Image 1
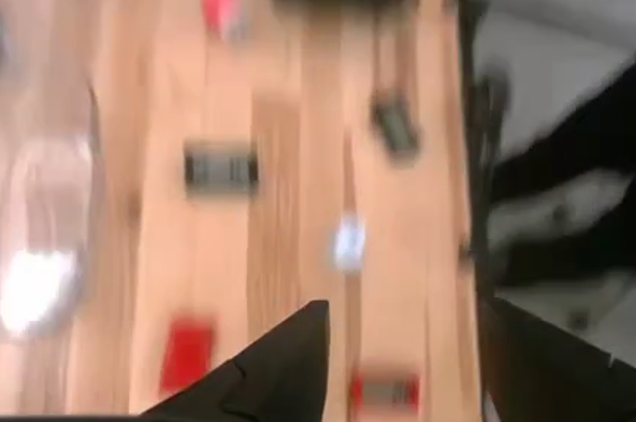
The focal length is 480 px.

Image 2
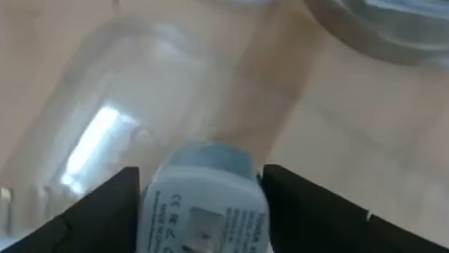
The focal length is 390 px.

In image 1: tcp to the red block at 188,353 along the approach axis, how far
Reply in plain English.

Looks like 9.4 inches.

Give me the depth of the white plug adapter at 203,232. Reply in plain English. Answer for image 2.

It's 3.4 inches away.

